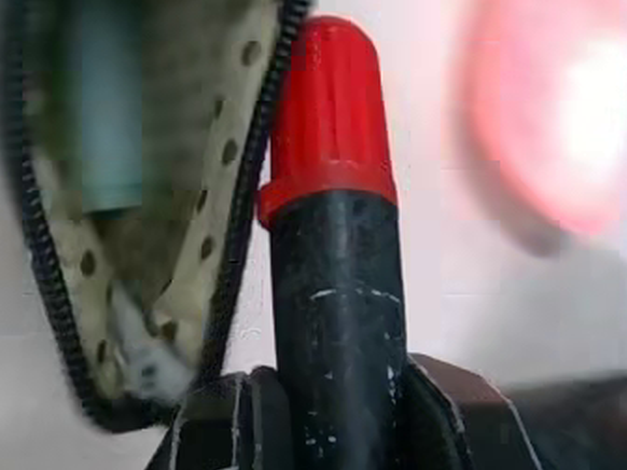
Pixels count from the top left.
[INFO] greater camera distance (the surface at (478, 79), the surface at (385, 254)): the surface at (478, 79)
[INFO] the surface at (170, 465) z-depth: 7.1cm
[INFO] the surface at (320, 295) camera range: 9.0cm
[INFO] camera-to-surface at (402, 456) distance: 8.3cm
